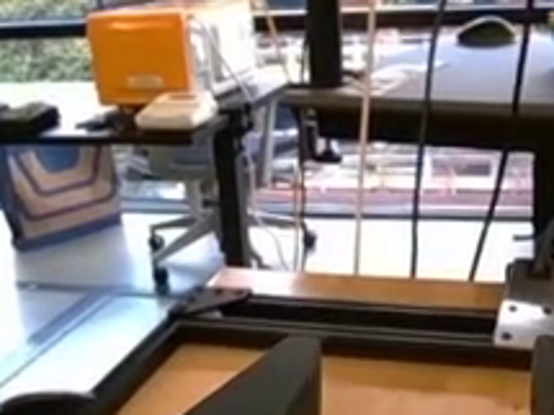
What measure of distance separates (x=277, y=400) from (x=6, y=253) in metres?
3.67

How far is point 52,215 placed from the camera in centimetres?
362.8

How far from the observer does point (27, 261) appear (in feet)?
11.34

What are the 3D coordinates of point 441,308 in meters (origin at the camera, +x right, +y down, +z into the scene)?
(0.151, 0.091, 0.745)

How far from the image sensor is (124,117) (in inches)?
86.02

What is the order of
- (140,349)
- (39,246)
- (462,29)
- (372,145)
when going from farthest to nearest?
(39,246)
(462,29)
(372,145)
(140,349)

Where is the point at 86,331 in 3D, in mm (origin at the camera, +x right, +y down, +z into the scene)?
(-617, 408, 2808)

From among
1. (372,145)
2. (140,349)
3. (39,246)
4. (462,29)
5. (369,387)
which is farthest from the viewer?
(39,246)

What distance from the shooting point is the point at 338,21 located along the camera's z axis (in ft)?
3.70

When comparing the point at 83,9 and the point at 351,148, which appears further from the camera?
the point at 83,9

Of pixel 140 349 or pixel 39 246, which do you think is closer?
pixel 140 349

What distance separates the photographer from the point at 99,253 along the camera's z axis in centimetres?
348.3

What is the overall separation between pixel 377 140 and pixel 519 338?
42.5 centimetres

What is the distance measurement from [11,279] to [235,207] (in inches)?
49.40

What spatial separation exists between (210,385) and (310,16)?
23.94 inches

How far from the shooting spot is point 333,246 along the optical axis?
3142 mm

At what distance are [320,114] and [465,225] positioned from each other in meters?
1.69

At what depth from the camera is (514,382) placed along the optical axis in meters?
0.64

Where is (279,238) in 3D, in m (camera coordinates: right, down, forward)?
(0.017, 0.110, 2.956)

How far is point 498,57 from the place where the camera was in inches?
48.09

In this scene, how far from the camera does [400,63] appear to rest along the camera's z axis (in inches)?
45.46

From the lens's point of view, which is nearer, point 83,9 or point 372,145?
point 372,145

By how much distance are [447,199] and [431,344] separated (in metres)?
2.06
